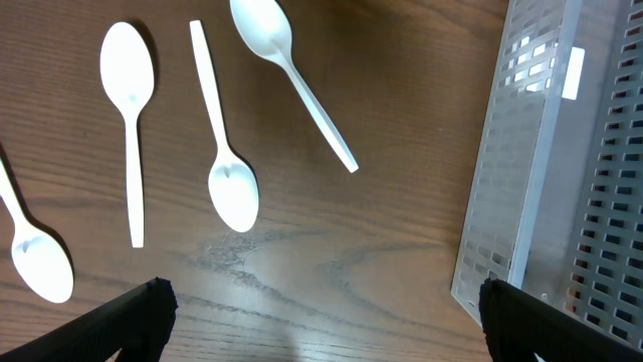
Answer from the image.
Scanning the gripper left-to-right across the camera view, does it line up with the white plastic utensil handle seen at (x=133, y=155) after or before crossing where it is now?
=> before
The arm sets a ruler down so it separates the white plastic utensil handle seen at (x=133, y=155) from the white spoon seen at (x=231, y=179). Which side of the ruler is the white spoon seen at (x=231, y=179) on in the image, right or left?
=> right
